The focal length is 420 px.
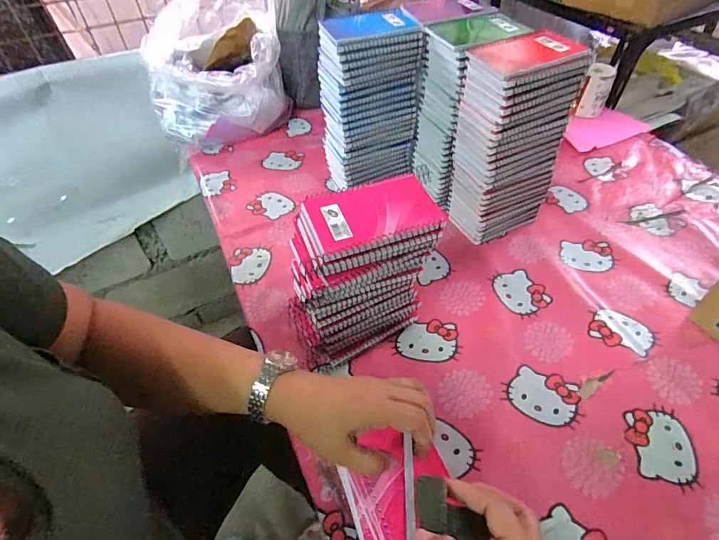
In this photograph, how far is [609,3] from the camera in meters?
0.927

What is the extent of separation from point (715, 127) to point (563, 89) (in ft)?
3.841

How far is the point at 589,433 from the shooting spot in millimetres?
489

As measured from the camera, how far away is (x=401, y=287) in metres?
0.508

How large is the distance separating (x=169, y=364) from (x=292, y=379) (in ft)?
0.363

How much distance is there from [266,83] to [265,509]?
99.0 cm

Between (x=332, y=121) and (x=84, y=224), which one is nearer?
(x=332, y=121)

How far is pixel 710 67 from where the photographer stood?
1363 millimetres

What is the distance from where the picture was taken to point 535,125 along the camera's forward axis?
566mm

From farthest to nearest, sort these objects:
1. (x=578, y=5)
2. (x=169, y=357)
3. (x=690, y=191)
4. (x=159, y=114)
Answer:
1. (x=578, y=5)
2. (x=159, y=114)
3. (x=690, y=191)
4. (x=169, y=357)

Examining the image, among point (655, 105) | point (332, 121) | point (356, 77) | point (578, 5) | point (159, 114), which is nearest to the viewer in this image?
point (356, 77)

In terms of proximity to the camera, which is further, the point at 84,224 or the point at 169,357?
the point at 84,224

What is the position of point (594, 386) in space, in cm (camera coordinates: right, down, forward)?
(29.7, 14.7, 52.8)

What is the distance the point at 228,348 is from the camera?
38.3 centimetres

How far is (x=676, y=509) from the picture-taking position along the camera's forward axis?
0.434 m

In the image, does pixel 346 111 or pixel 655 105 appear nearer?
pixel 346 111

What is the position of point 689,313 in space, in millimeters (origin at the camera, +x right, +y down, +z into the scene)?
(464, 62, 589)

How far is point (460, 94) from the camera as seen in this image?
591 mm

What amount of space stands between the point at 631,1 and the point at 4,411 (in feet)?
4.024

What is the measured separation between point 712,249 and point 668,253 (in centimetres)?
6.8

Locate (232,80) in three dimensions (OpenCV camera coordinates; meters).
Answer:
(-0.255, -0.379, 0.839)

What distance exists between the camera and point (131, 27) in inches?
34.45

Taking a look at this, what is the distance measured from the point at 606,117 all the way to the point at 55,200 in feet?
4.265
